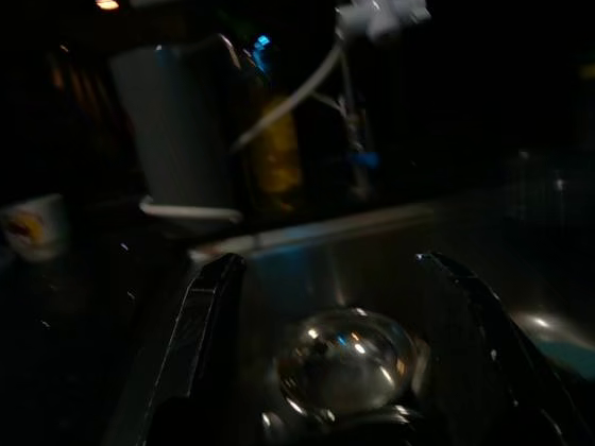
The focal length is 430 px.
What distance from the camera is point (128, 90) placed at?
51.3 centimetres

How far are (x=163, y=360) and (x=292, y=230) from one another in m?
0.51

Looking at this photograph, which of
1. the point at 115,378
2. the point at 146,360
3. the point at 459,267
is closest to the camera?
the point at 146,360

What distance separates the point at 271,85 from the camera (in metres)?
0.58

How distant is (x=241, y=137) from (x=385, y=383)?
14.14 inches

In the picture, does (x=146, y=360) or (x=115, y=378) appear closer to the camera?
(x=146, y=360)

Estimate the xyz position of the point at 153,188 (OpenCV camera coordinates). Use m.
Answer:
(-0.184, -0.044, 0.554)

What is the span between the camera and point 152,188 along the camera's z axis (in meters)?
0.56

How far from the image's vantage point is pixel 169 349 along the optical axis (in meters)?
0.07

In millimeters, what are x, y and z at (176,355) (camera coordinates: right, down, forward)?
(-19, 21, 69)

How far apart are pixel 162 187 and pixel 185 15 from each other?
0.24 meters

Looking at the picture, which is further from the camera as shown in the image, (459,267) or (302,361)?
(302,361)

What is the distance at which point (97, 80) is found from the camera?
1.993 feet

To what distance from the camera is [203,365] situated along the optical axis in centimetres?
6.9

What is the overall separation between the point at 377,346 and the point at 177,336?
0.49m

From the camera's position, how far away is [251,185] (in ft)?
2.04

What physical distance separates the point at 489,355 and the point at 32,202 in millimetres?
622

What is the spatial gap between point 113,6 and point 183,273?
37.8cm

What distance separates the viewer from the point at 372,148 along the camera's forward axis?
55.1 cm

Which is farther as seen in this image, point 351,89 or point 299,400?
point 351,89

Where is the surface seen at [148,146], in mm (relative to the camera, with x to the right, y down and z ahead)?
(-184, -95, 531)

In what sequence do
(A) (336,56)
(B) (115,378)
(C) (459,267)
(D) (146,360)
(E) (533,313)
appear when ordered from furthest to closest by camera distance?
(E) (533,313), (A) (336,56), (B) (115,378), (C) (459,267), (D) (146,360)

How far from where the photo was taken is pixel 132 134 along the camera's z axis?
0.54m
